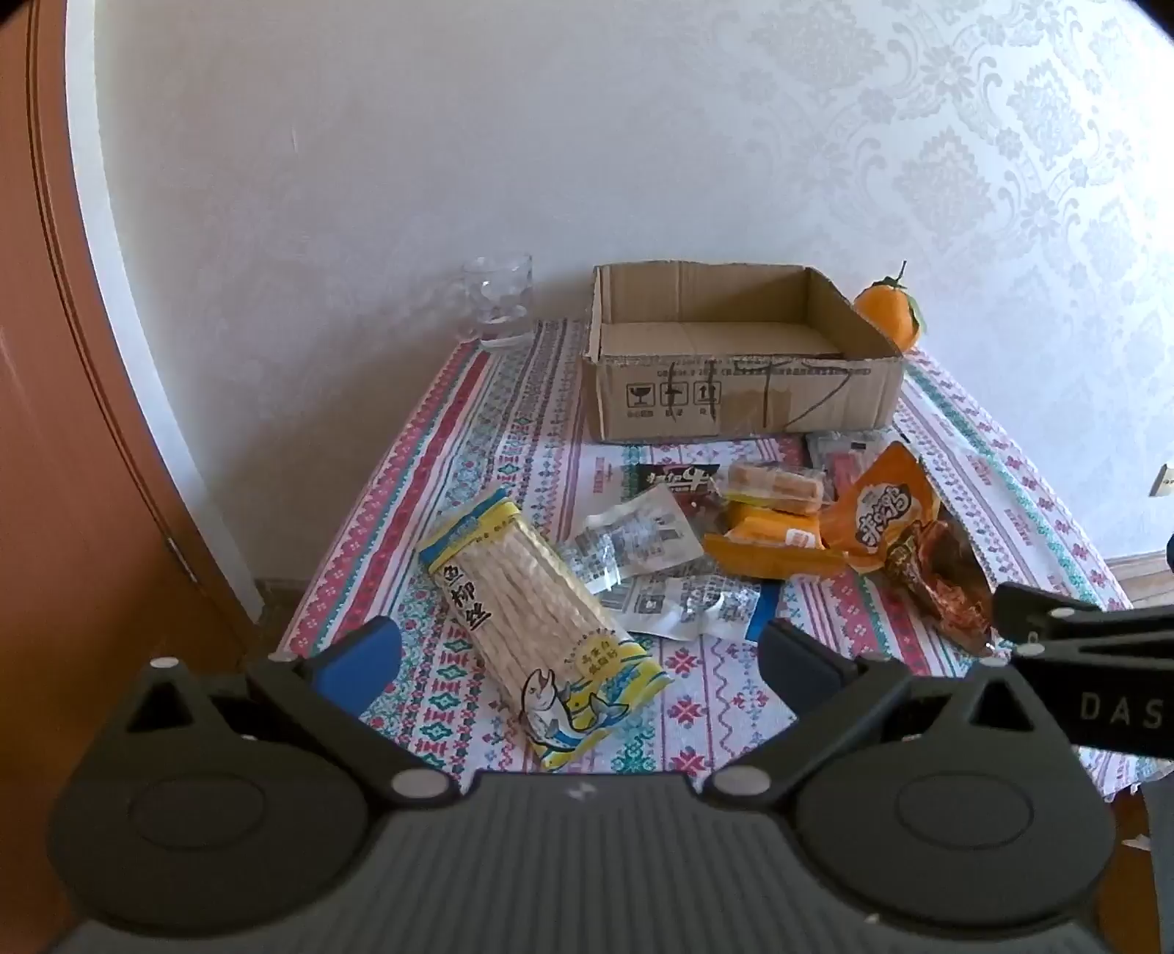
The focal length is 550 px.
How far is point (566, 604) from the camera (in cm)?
26.8
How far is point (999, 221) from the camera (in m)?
0.489
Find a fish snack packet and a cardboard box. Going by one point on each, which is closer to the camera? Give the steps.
Fish snack packet: pixel (572, 674), depth ≈ 24.1 cm
Cardboard box: pixel (674, 376), depth ≈ 37.8 cm
Comparison: 24.1 < 37.8
Answer: fish snack packet
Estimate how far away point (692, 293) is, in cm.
57.8
